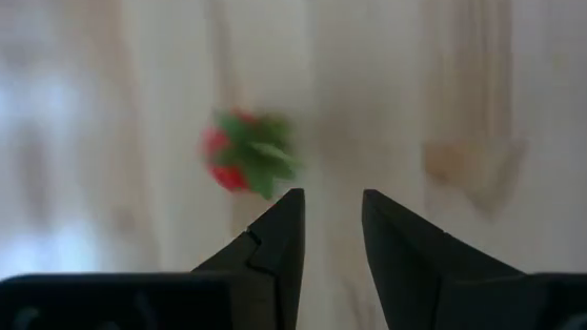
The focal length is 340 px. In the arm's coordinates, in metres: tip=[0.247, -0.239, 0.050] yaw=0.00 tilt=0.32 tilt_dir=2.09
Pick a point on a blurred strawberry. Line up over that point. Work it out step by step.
Blurred strawberry: pixel (242, 153)
Where the gripper would land: (346, 167)
Offset right in the picture ~ -0.057 m
Offset up in the picture ~ 0.007 m
Picture right, in the arm's axes = (cos(yaw), sin(yaw)) = (cos(0.00), sin(0.00)) = (1.000, 0.000)
Picture up, in the arm's axes = (-sin(yaw), cos(yaw)) = (0.000, 1.000)
Move = offset right * picture right + offset up * picture up = -0.057 * (1.000, 0.000) + 0.007 * (0.000, 1.000) = (-0.057, 0.007) m
Target = tip + move = (0.247, -0.239) + (-0.057, 0.007) = (0.190, -0.232) m
Distance to move = sqrt((-0.057)**2 + 0.007**2) = 0.057 m
Lined up to begin with (within 0.02 m)? 0.057 >= 0.02, so no
